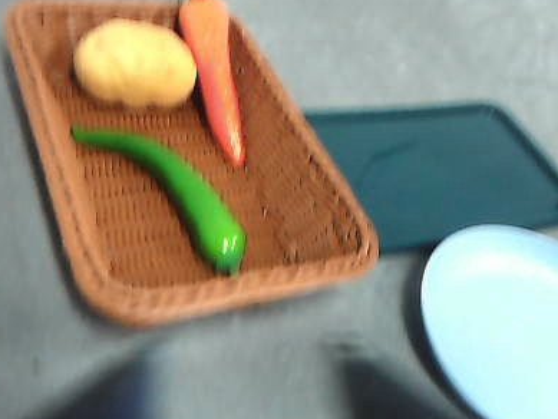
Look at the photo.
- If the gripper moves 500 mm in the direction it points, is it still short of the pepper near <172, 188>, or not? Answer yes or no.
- no
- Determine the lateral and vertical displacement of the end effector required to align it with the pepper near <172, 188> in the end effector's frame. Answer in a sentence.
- To center the pepper near <172, 188> on the tool axis, the gripper moves 52 mm left and 62 mm down.
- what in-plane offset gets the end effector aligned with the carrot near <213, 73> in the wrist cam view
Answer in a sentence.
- Along its own axes, the gripper should go toward the carrot near <213, 73> by 28 mm left and 4 mm up.
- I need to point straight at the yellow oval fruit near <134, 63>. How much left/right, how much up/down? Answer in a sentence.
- The in-plane displacement between the gripper axis and the yellow oval fruit near <134, 63> amounts to 84 mm left and 14 mm up.
